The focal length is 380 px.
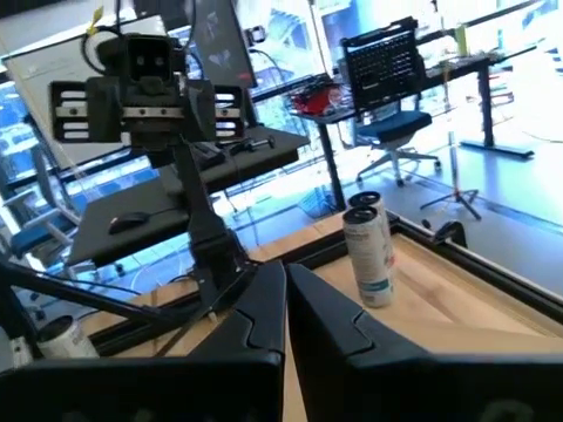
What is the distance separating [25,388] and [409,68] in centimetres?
268.0

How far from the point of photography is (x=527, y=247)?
203.9 cm

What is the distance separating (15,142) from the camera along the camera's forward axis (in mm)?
3086

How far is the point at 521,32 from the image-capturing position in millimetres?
3746

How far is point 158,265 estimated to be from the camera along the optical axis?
287.4cm

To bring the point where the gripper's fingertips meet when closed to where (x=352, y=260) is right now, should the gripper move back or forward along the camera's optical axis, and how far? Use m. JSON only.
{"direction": "forward", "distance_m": 0.498}

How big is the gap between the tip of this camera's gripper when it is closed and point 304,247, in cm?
72.4

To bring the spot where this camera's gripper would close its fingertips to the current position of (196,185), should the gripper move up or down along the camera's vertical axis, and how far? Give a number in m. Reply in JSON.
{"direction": "up", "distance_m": 0.065}

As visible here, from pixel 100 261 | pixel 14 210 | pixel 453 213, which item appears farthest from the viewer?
pixel 14 210

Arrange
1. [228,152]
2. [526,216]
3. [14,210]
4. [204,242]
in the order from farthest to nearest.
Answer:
[14,210], [526,216], [228,152], [204,242]

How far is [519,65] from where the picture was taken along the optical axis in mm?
3691

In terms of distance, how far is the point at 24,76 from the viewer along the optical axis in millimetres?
2700

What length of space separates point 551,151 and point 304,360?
11.555 feet

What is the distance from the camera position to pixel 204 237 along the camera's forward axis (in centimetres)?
67.6

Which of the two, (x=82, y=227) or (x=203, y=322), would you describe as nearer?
(x=203, y=322)

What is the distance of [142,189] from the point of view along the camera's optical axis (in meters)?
1.442

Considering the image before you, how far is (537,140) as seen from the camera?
3163mm

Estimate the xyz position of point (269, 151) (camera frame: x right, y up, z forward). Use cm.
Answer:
(-3.9, 18.1, 116.1)

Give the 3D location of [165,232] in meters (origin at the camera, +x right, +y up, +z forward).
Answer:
(-0.329, -0.061, 1.061)

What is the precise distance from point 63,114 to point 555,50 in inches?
185.68

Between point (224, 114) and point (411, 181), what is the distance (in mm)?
2949

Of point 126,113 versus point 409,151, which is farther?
point 409,151

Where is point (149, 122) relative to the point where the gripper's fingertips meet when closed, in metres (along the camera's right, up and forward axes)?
(-0.136, 0.107, 0.263)

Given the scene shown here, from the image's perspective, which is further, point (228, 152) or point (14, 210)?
point (14, 210)

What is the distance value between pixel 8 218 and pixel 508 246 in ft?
11.738

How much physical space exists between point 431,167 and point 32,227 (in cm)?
314.1

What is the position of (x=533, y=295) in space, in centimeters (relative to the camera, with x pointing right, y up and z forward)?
(34.6, -11.7, 54.4)
